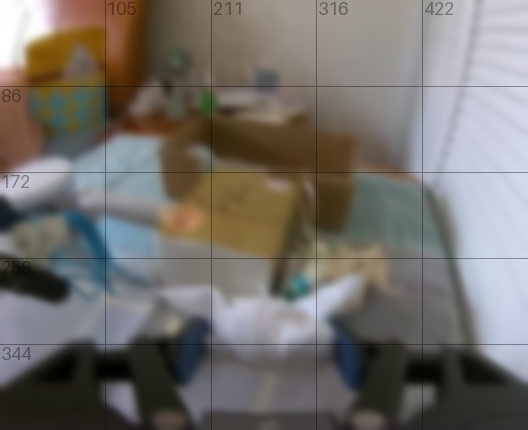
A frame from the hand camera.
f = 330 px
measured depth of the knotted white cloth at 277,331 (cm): 11.5
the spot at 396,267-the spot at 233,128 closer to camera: spot at 396,267
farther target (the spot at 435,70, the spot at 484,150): spot at 435,70
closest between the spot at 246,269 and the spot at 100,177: spot at 246,269
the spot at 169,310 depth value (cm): 25.8
